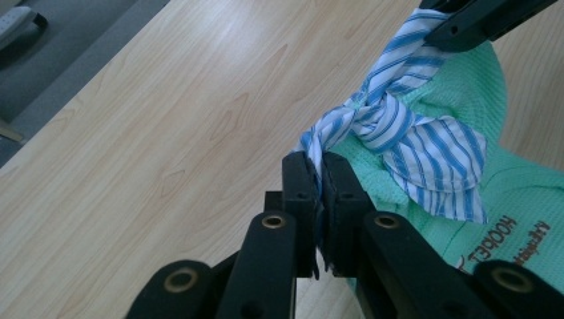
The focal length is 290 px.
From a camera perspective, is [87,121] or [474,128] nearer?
[474,128]

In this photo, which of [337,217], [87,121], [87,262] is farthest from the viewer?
[87,121]

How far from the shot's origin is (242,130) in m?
0.277

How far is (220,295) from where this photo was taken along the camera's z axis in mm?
61

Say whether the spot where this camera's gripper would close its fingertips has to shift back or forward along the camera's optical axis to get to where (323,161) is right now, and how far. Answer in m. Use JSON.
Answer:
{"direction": "back", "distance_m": 0.018}

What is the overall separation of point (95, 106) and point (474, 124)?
35.9 centimetres

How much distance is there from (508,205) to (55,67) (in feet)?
5.126

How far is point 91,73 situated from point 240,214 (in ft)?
4.035

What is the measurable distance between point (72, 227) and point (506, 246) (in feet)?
1.153

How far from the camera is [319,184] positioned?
3.68 inches

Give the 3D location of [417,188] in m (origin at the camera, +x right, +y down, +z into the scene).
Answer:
(0.060, 0.013, 0.128)

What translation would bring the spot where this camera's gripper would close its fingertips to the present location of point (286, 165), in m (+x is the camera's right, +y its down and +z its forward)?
(-0.008, -0.006, -0.018)

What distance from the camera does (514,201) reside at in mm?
194

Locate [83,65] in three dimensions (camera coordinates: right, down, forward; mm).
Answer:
(-820, -387, 1179)

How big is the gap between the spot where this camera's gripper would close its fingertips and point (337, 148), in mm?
19

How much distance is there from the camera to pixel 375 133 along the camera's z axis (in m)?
0.107

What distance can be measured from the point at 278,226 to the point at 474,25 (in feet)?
0.302

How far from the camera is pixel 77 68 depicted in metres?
1.179

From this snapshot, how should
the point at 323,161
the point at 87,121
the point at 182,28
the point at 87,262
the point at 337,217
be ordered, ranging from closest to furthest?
the point at 337,217 → the point at 323,161 → the point at 87,262 → the point at 87,121 → the point at 182,28

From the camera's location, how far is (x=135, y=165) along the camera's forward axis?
11.17 inches

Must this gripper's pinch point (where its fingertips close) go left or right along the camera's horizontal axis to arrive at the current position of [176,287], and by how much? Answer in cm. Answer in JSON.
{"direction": "left", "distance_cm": 3.0}

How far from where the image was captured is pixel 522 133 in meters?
0.230

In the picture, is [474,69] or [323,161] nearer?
[323,161]

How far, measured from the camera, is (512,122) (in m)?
0.235

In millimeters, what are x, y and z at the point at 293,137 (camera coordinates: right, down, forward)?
(10, -20, 265)

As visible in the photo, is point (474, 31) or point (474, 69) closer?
point (474, 31)

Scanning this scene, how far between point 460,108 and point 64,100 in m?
1.381
